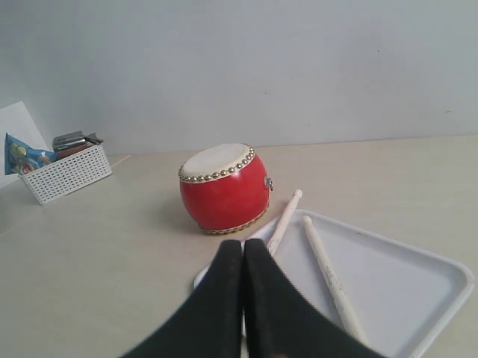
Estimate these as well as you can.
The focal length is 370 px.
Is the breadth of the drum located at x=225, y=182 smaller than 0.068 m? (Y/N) N
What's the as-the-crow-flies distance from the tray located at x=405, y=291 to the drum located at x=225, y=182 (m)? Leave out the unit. 0.256
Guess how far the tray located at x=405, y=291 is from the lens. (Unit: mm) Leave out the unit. 366
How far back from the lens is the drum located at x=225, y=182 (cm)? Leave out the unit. 51.4
